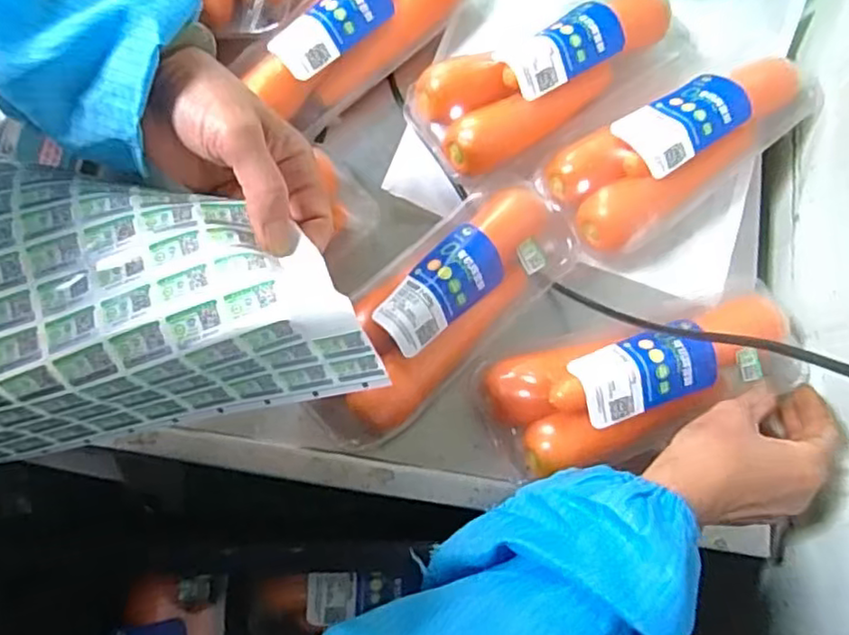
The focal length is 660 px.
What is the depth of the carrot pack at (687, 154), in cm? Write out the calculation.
Edge pixels: (570, 216), (793, 63)
Real size ~ 21.5 cm
Apparent size = sqrt((793 - 570)**2 + (216 - 63)**2) = 270 px
Depth = focal length * real size / apparent size = 660 * 21.5 / 270 = 52.6 cm
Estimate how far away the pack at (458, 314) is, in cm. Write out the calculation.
Edge pixels: (321, 421), (549, 199)
Real size ~ 23.3 cm
Apparent size = sqrt((549 - 321)**2 + (421 - 199)**2) = 318 px
Depth = focal length * real size / apparent size = 660 * 23.3 / 318 = 48.4 cm
